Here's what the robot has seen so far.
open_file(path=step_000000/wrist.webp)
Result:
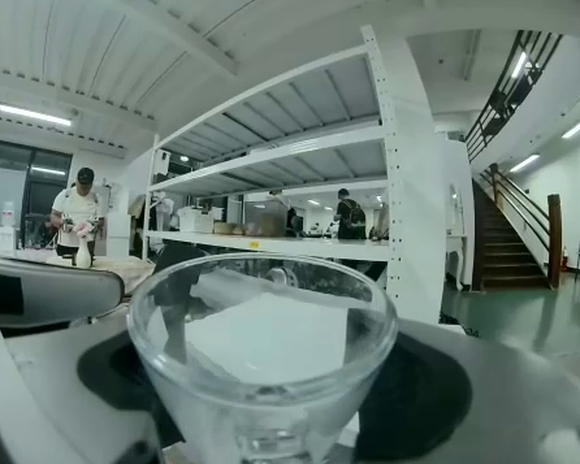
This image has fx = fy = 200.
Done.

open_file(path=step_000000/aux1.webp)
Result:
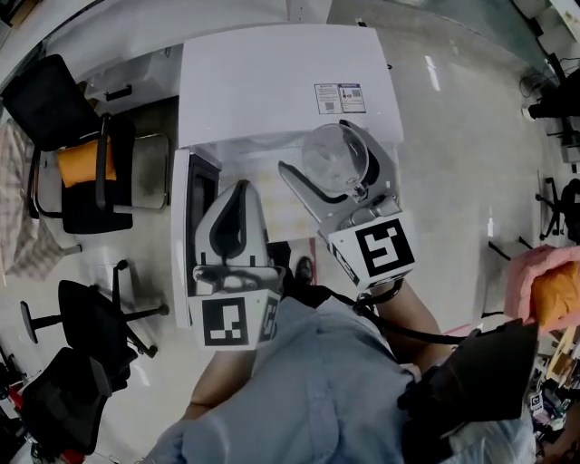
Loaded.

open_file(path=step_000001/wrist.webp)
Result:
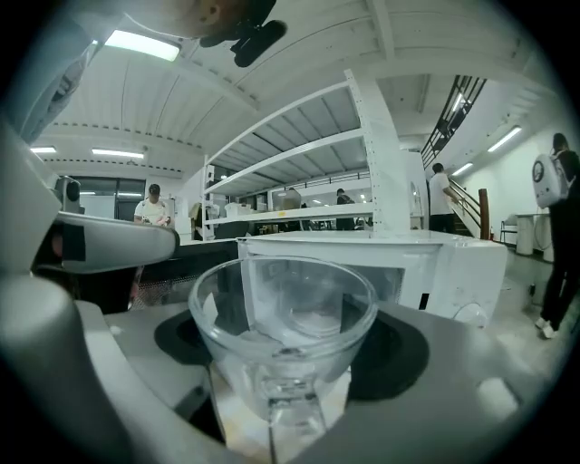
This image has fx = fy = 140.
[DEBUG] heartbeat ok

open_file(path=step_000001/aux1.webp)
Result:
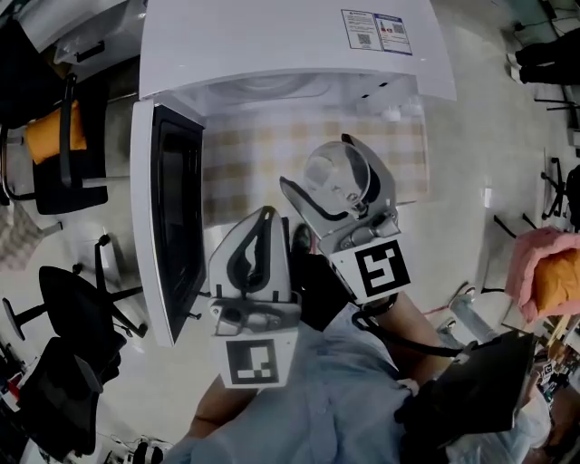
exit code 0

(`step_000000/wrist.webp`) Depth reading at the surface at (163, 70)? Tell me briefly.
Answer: Maybe 158.7 centimetres.
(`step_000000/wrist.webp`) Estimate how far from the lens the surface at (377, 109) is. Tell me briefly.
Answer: It's about 108.9 centimetres away.
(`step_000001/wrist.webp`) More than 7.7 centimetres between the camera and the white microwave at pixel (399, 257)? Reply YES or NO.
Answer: YES
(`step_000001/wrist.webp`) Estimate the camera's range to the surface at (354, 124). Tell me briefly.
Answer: 101.2 centimetres or so.
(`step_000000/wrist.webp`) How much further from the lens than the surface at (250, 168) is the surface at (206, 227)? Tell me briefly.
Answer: Something like 67.2 centimetres.
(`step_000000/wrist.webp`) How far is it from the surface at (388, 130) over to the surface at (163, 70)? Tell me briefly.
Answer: The distance is about 256.5 centimetres.
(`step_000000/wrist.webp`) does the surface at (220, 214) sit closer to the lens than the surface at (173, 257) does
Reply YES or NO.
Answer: NO
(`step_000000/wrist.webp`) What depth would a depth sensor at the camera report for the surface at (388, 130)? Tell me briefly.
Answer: Close to 60.9 centimetres.
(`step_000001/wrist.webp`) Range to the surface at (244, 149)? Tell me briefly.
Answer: Roughly 144.9 centimetres.
